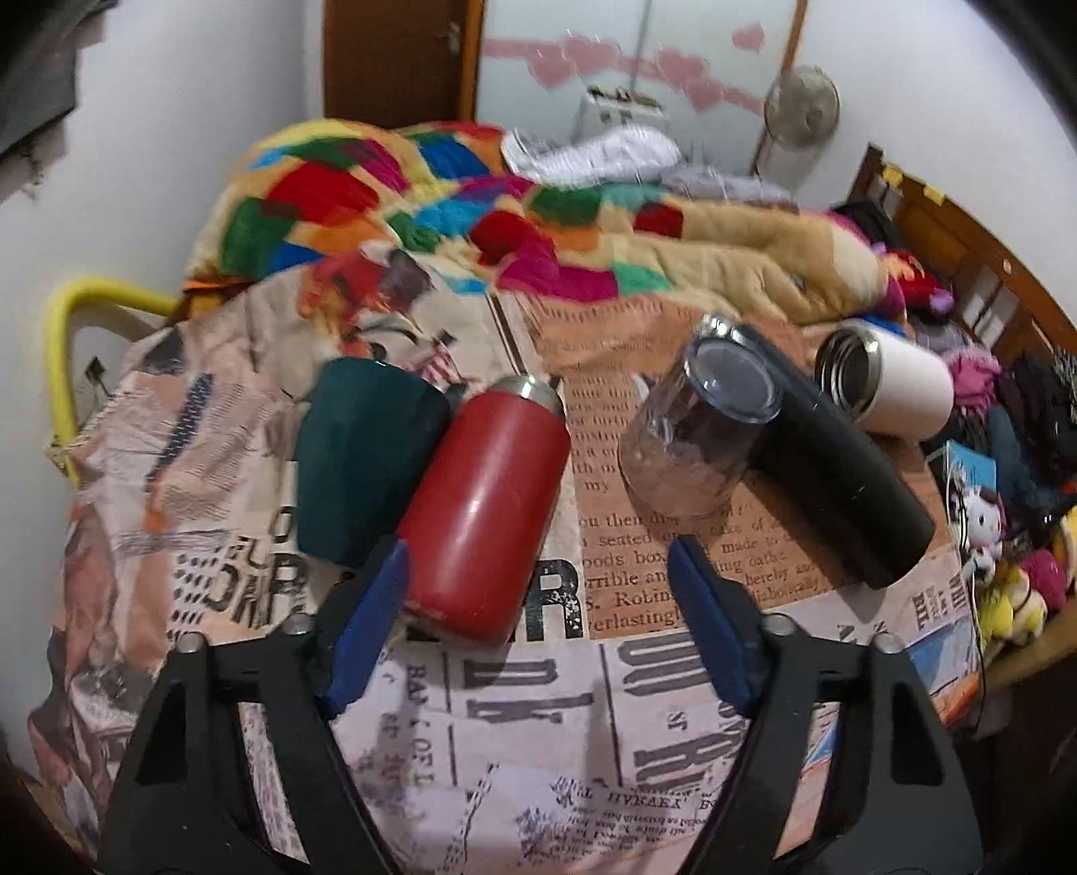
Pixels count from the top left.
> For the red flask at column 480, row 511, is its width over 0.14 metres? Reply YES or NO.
NO
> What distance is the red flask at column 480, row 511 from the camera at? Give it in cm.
The red flask at column 480, row 511 sits about 16.1 centimetres away.
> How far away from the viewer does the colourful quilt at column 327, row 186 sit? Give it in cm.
The camera is 45.3 centimetres from the colourful quilt at column 327, row 186.
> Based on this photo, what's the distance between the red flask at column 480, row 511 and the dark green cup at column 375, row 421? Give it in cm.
Just about 5.8 centimetres.
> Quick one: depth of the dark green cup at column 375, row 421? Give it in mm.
Its depth is about 165 millimetres.
